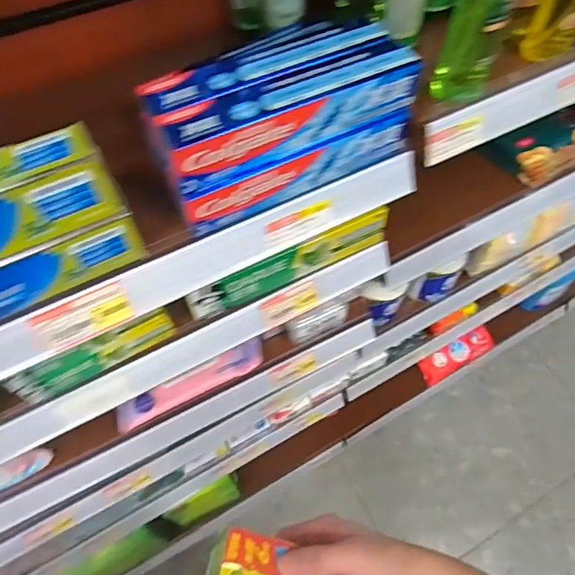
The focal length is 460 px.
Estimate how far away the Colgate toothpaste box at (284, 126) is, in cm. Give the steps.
Edges: (160, 157), (422, 63)
True size ≈ 21.5 cm
Size in pixels = √((422 - 160)² + (157 - 63)²) = 278 px
Depth = focal length · true size / size in pixels = 460 · 21.5 / 278 = 35.6 cm
